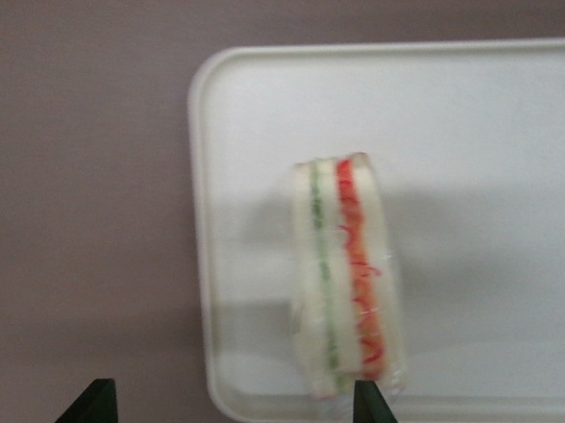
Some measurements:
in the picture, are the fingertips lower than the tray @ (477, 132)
Yes.
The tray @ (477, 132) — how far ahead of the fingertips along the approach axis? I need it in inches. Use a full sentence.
Counting only the direction the gripper points, the tray @ (477, 132) is ahead of the jaw tips by 4.4 in.
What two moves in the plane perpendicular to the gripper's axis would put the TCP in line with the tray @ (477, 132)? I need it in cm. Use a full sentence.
The in-plane displacement from the gripper axis to the tray @ (477, 132) amounts to 14.6 cm to the right and 11.3 cm up.
